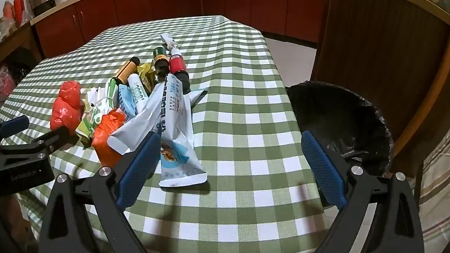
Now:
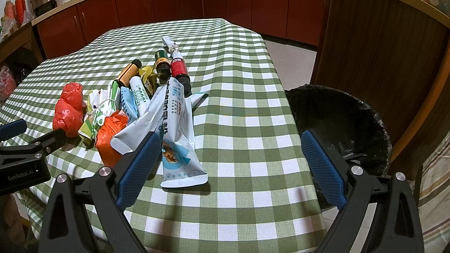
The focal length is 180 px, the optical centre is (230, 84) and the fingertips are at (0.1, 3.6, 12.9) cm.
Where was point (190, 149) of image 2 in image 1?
[188, 147]
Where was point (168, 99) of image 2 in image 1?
[166, 96]
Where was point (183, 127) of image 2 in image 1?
[182, 125]
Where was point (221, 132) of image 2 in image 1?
[220, 129]
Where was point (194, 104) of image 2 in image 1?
[193, 101]
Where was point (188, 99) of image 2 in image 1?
[187, 96]
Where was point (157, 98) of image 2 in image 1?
[155, 95]
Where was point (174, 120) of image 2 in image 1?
[172, 117]
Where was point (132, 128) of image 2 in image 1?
[129, 126]
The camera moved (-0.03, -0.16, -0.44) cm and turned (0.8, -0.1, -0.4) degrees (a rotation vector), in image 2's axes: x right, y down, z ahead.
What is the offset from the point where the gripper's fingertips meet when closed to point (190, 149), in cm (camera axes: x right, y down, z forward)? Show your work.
Same point in image 1: (188, 147)
Lens distortion: small
Corrected for the turn = (188, 147) rotated by (-0.8, 0.1, 0.4) degrees = (188, 150)
Parallax in x = 188 - 190 = -2 px, too small to triangulate
Depth by eye ≈ 13.7 cm
Right of the camera ≈ -3.2 cm
Down from the camera ≈ 5.2 cm
From the fingertips = (right, down, depth) - fingertips = (-3.2, 5.2, 13.7) - (0.1, 3.6, 12.9) = (-3.3, 1.6, 0.8) cm
Between the fingers? maybe
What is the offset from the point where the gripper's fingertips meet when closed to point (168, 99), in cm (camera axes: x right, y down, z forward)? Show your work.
Same point in image 1: (166, 96)
Lens distortion: small
Corrected for the turn = (166, 96) rotated by (-0.8, 0.1, 0.4) degrees = (166, 98)
Parallax in x = 166 - 168 = -2 px, too small to triangulate
Depth by eye ≈ 16.1 cm
Right of the camera ≈ -5.7 cm
Down from the camera ≈ 1.4 cm
From the fingertips = (right, down, depth) - fingertips = (-5.7, 1.4, 16.1) - (0.1, 3.6, 12.9) = (-5.8, -2.2, 3.2) cm
Between the fingers? no
